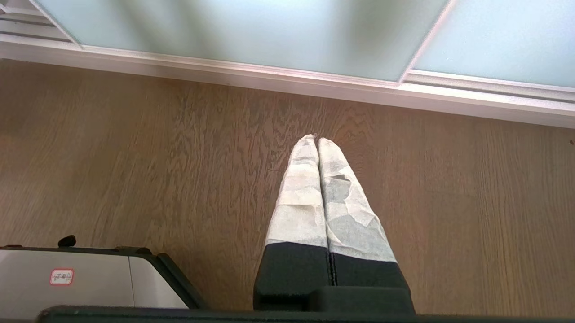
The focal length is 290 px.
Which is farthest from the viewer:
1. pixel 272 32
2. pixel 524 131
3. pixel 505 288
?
pixel 524 131

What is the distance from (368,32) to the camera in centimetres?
56.3

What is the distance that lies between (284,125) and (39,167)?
64.0cm

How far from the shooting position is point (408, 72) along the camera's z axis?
26.09 inches

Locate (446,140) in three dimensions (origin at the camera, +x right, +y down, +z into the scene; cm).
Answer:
(41.4, -5.8, 75.8)

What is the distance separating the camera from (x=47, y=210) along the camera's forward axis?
70.8 cm

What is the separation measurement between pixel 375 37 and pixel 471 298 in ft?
2.054

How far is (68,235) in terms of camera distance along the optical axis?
0.692 meters

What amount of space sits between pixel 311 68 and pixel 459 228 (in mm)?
532

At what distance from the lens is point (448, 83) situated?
68.2 centimetres

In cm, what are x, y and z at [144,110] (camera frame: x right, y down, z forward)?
(-39.3, -14.2, 78.1)

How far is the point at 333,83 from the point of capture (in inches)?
28.77

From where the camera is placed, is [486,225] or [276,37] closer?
[276,37]

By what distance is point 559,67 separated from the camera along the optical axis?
23.67 inches

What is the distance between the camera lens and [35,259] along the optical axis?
42.8 centimetres

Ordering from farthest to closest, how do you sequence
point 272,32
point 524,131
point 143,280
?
1. point 524,131
2. point 272,32
3. point 143,280

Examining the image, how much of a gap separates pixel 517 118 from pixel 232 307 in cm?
86.3

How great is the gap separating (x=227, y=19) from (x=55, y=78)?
58.0 cm

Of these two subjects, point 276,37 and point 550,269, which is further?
point 550,269

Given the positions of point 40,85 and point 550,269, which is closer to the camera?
point 550,269

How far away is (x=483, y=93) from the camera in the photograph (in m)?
0.698

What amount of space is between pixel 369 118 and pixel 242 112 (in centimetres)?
34.1

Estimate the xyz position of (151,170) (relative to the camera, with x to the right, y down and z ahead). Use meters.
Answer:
(-0.352, 0.019, 0.736)
